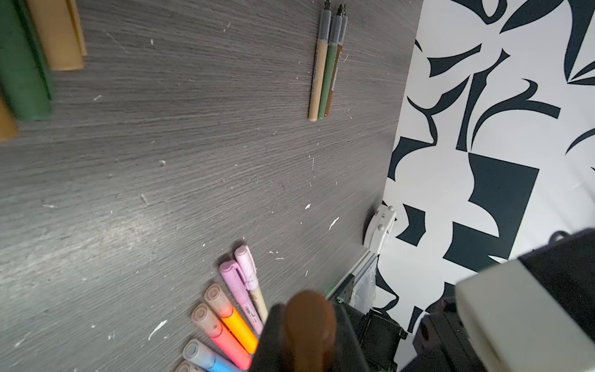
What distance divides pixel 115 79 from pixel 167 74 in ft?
0.103

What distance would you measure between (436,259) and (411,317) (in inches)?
7.47

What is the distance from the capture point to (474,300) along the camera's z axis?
3.30 inches

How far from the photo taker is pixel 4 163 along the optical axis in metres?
0.131

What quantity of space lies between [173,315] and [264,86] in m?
0.198

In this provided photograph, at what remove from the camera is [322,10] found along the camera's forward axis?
285 millimetres

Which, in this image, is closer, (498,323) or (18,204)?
(498,323)

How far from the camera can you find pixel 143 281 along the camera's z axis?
211mm

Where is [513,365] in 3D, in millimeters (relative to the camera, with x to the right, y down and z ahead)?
(52, 40, 71)

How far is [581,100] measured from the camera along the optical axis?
521 mm

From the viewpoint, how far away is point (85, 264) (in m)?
0.174

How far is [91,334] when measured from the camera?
0.192 m

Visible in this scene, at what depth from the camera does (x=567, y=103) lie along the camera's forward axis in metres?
0.533

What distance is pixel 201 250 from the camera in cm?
25.0

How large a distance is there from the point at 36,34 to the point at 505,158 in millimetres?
755

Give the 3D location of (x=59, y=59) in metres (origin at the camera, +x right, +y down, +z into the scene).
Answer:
(-0.105, -0.053, 0.124)

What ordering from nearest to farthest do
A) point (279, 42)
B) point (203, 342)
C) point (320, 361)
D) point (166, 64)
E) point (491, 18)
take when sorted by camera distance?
point (320, 361), point (166, 64), point (279, 42), point (203, 342), point (491, 18)

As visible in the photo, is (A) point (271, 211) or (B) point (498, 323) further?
(A) point (271, 211)

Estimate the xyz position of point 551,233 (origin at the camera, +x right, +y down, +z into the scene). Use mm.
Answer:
(541, 94, 599)

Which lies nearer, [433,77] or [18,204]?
[18,204]

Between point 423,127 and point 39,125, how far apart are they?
716mm

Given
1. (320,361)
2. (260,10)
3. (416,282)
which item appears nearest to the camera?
(320,361)

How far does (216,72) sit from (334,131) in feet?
0.709
